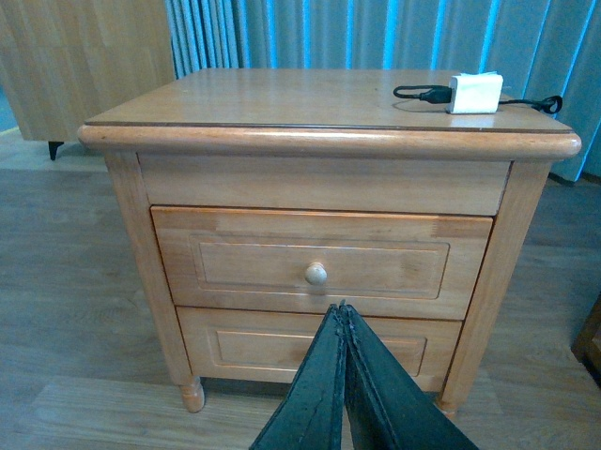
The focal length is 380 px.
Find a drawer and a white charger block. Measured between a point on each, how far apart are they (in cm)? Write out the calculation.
Drawer: at (395, 264), depth ≈ 42.5 cm
White charger block: at (476, 93), depth ≈ 37.2 cm
Gap in the image plane ≈ 19.0 cm
Depth gap = 42.5 − 37.2 = 5.3 cm
Straight-line distance = √(gap in the image plane² + depth gap²) = √(19.0² + 5.3²) = 19.7 cm
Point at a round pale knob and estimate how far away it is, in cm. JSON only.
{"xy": [315, 276], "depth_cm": 41.8}
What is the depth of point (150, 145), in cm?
36.5
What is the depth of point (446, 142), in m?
0.340
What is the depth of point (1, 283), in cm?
94.6
